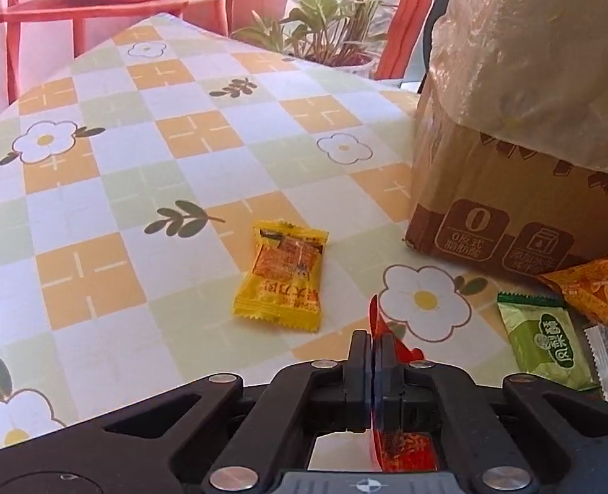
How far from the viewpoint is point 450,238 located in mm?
268

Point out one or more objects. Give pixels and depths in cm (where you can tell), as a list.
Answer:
- green packet (550, 341): 23.0 cm
- checked tablecloth (70, 216): 26.6 cm
- small yellow packet (283, 275): 24.5 cm
- thin red snack packet (408, 452)

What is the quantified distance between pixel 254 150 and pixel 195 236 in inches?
3.82

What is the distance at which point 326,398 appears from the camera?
10.0 centimetres

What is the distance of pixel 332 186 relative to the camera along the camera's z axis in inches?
12.67

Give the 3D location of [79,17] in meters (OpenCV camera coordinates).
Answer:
(-0.399, -0.382, 0.661)

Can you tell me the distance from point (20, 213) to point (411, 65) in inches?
44.18

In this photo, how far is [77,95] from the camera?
0.361m

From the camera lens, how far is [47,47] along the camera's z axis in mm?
671

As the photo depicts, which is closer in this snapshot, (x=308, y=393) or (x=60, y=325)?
(x=308, y=393)

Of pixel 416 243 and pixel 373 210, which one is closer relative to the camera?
pixel 416 243

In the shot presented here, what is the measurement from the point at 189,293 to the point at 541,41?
215 mm

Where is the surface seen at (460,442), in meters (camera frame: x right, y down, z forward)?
(0.025, 0.032, 0.068)

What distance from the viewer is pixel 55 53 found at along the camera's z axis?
2.248 feet

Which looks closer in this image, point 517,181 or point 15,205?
point 517,181

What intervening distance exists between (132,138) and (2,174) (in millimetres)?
106

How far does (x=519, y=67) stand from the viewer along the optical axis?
18.7cm

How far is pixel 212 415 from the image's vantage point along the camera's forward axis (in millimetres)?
84
